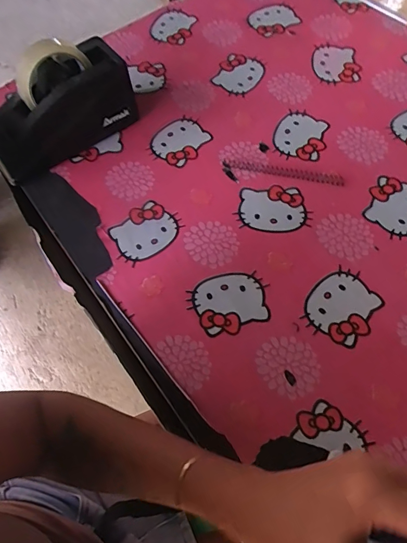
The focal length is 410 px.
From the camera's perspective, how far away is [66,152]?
0.572 m

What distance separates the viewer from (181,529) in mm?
509

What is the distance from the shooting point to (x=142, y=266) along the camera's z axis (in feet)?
1.638

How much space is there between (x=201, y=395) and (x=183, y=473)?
134 millimetres

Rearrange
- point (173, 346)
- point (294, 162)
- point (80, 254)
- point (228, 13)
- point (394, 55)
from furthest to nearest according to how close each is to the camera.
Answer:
point (228, 13)
point (394, 55)
point (294, 162)
point (80, 254)
point (173, 346)

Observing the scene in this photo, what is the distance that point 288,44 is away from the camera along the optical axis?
0.708 m

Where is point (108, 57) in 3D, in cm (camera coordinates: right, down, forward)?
(-12.4, -27.8, 55.5)

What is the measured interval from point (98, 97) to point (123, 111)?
4.9 centimetres

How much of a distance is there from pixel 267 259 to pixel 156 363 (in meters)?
0.178

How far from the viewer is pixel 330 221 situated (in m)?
0.513

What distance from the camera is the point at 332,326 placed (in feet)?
1.464

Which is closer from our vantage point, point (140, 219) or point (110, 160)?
point (140, 219)

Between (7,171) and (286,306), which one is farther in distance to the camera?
(7,171)

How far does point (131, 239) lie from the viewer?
20.35 inches

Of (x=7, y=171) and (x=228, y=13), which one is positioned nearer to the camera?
(x=7, y=171)

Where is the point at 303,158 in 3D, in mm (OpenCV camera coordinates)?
(136, -153, 568)

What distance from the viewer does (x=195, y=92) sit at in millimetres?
650

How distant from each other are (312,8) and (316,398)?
67.9 centimetres

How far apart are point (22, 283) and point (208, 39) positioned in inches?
47.00

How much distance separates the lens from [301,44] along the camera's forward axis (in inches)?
27.53

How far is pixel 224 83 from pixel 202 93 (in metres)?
0.043

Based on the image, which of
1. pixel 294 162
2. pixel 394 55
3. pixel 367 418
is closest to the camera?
pixel 367 418

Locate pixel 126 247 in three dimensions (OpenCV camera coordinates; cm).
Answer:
(-9.4, -2.8, 50.9)
